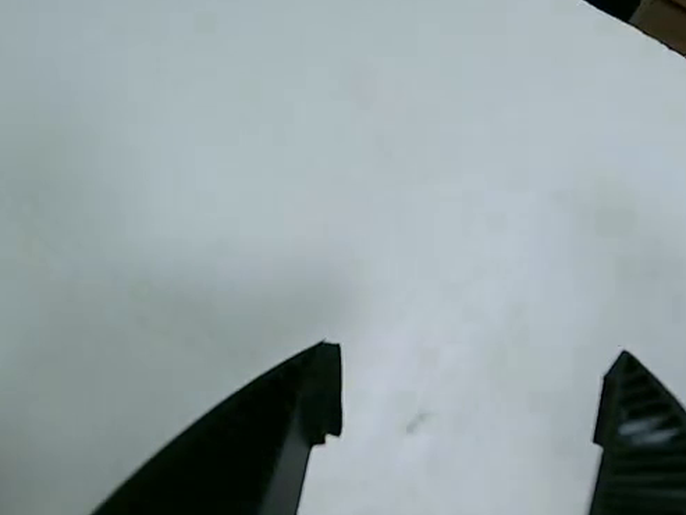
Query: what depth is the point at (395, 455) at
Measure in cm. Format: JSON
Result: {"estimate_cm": 19.6}
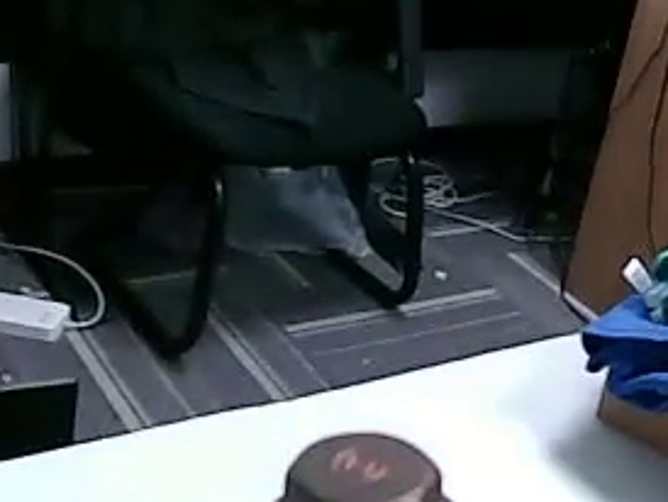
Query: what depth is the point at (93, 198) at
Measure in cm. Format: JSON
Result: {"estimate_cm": 165.8}
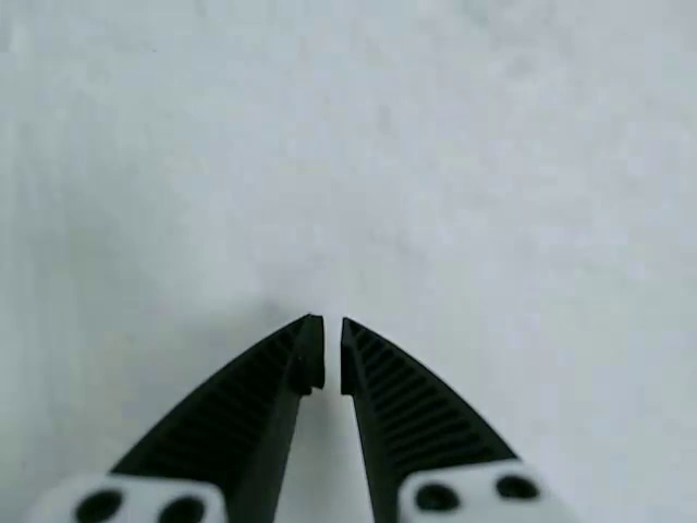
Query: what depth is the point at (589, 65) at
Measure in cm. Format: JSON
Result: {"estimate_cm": 13.9}
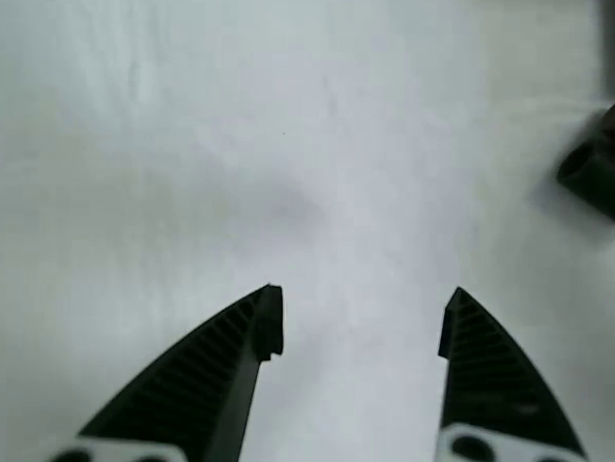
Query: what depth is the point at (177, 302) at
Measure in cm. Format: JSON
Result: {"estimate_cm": 18.0}
